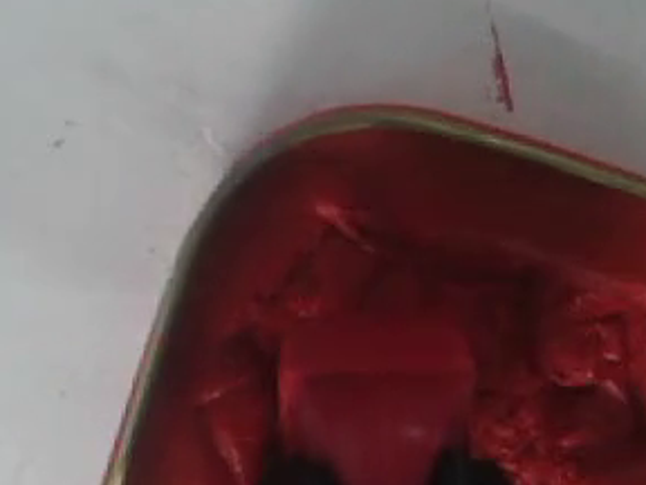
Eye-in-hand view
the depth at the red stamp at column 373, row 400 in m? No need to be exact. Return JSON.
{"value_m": 0.11}
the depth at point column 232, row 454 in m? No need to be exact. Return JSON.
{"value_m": 0.14}
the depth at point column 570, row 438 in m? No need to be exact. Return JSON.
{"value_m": 0.15}
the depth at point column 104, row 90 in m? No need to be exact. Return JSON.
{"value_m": 0.15}
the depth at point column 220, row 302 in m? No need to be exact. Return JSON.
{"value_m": 0.14}
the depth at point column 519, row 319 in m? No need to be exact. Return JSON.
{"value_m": 0.15}
